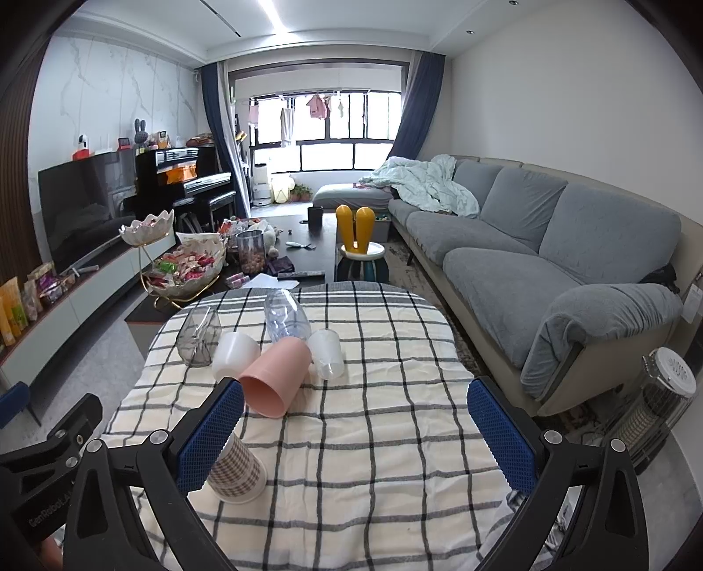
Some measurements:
Which of the white cup at <325, 348> or the paper cup at <237, 475> leaves more empty space between itself and the top of the image? -> The paper cup.
Rebuilding this photo as paper cutout layers, should the pink cup at <272, 379> be placed behind the paper cup at <237, 475>? -> Yes.
